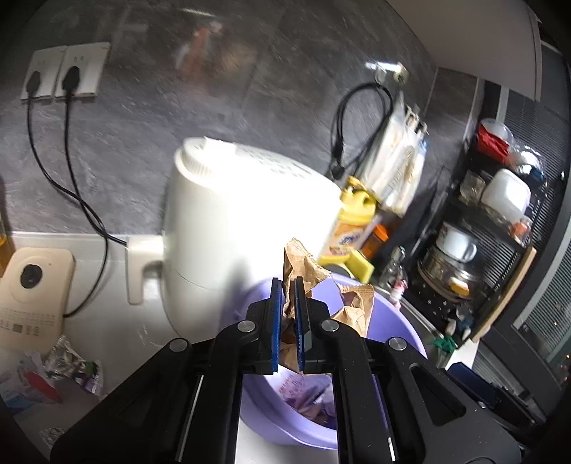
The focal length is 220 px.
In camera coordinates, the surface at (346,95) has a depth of 42.1cm.
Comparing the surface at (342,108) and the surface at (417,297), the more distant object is the surface at (417,297).
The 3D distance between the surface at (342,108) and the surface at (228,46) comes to 28.6cm.
